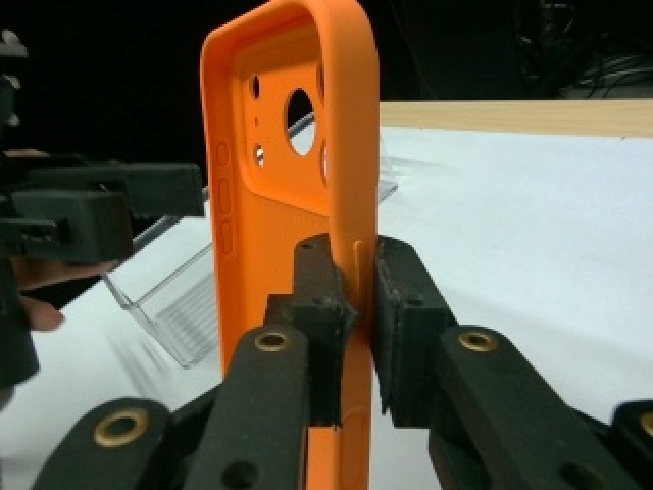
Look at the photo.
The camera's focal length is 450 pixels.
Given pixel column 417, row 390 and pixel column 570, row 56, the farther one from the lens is pixel column 570, row 56.
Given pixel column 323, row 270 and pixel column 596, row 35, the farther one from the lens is pixel column 596, row 35.
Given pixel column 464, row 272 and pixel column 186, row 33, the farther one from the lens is pixel column 186, row 33.
